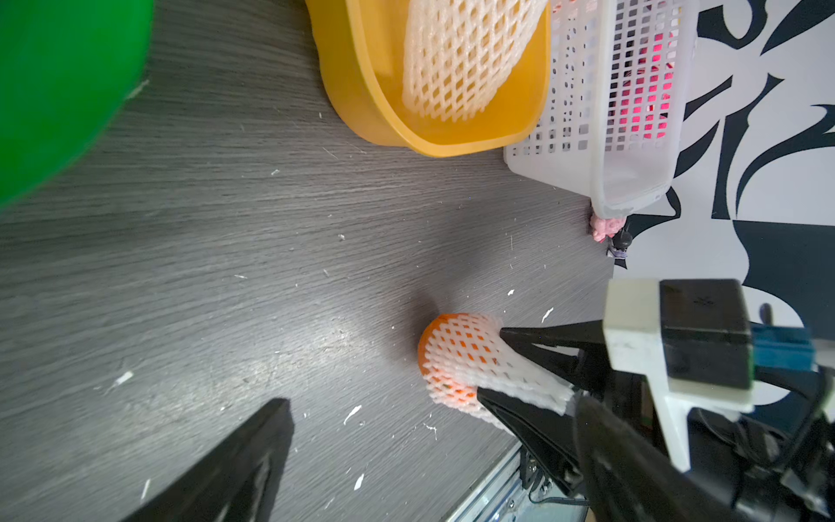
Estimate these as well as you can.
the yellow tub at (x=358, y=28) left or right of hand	Left.
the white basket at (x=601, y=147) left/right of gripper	Right.
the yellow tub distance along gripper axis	0.078 m.
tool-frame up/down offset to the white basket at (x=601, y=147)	0.057 m up.
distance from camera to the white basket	0.200 m.
